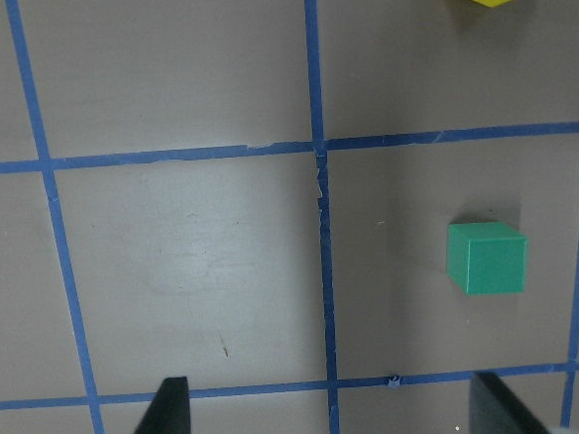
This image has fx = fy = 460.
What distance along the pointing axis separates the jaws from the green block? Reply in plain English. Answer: 0.217m along the approach axis.
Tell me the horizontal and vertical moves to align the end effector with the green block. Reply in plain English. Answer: 0.146m right and 0.007m up to line up with the green block.
